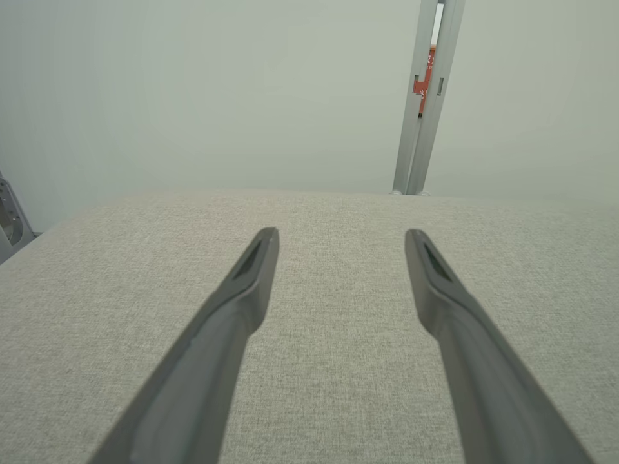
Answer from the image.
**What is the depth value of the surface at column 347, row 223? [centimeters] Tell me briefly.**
The estimated depth of the surface at column 347, row 223 from the camera is 36.7 centimeters.

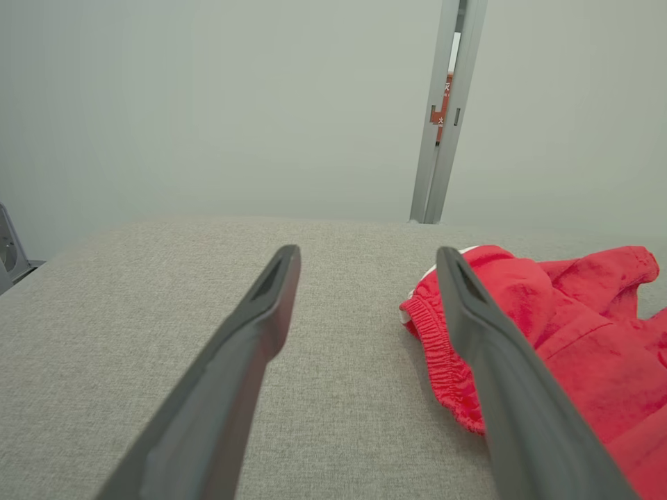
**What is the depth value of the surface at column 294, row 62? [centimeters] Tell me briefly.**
The estimated depth of the surface at column 294, row 62 from the camera is 64.6 centimeters.

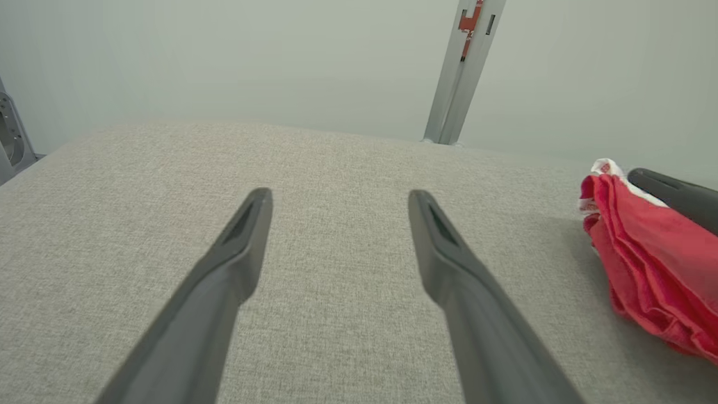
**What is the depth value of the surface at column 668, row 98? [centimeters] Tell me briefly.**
The estimated depth of the surface at column 668, row 98 from the camera is 70.1 centimeters.

